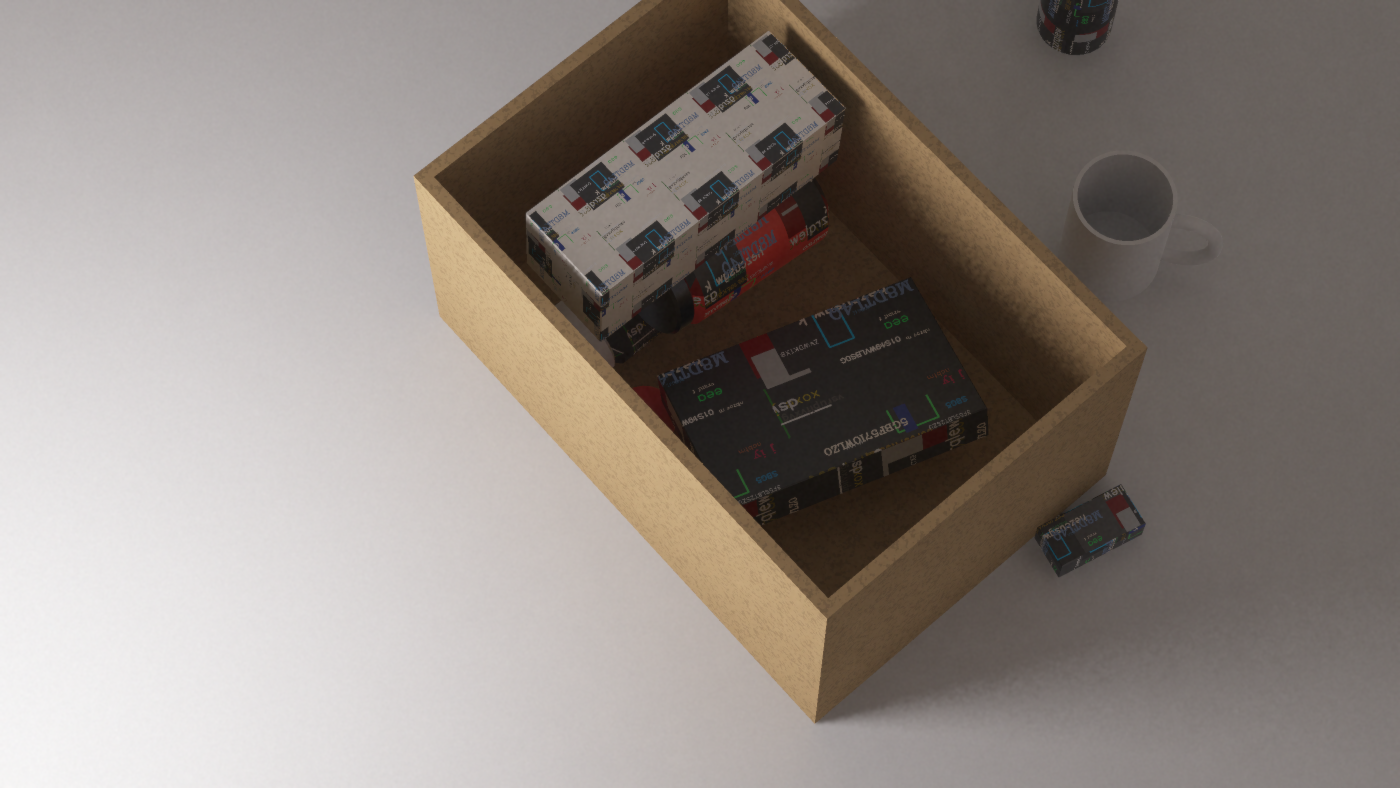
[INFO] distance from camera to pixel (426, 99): 2.3 metres
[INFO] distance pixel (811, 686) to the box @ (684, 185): 0.3 metres
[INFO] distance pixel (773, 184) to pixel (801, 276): 0.2 metres
